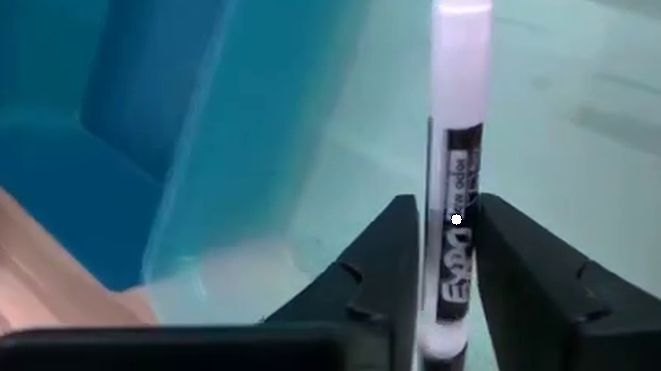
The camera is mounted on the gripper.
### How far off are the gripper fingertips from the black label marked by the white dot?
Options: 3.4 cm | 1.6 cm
1.6 cm

